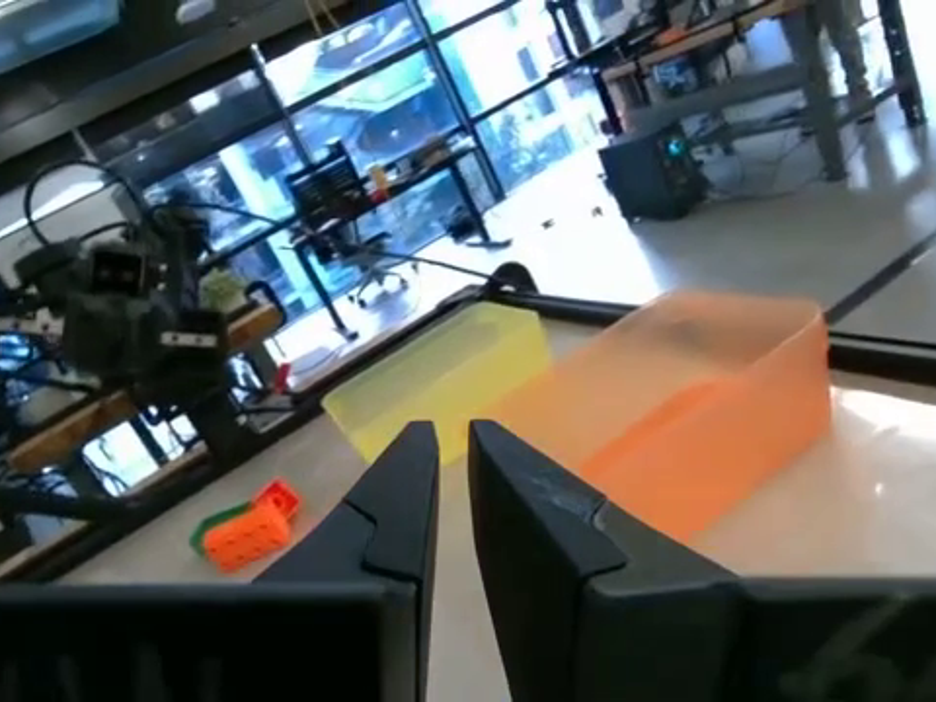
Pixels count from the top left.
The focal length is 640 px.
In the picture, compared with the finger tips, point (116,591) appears lower.
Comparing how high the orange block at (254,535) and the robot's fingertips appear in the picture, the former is lower.
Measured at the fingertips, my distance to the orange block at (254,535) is 44.9 centimeters.
